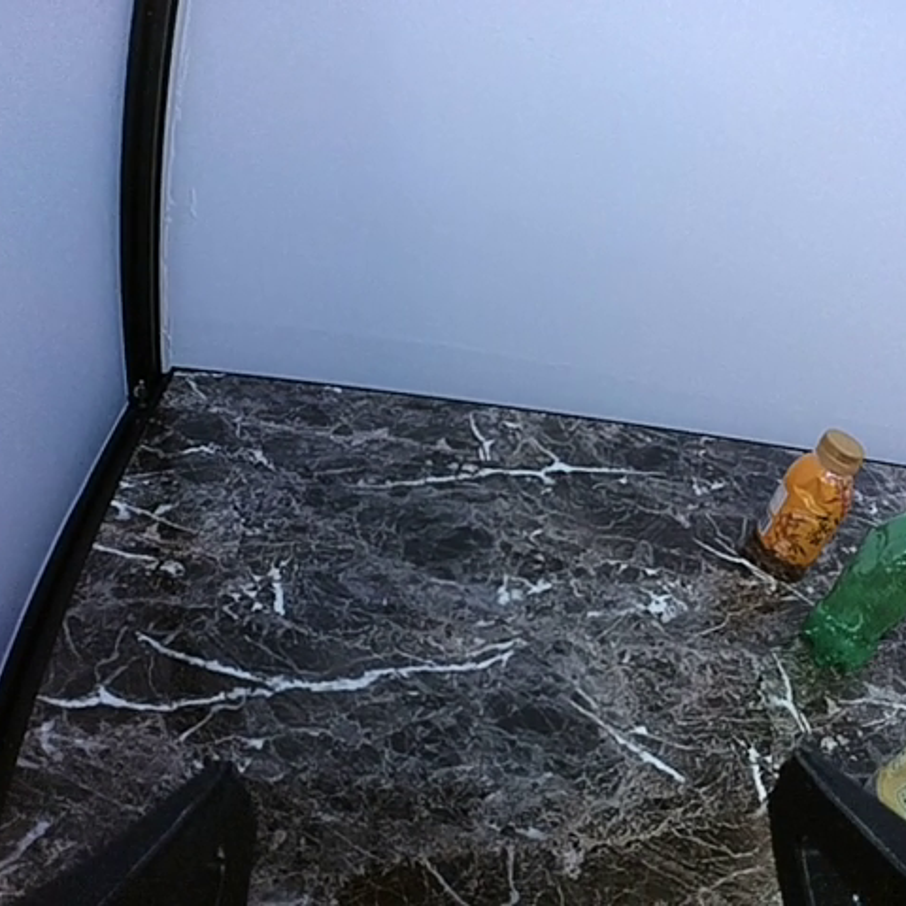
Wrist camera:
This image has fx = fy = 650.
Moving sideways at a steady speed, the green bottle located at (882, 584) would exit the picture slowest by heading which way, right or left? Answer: left
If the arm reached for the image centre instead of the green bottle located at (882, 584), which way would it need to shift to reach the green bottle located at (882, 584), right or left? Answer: right
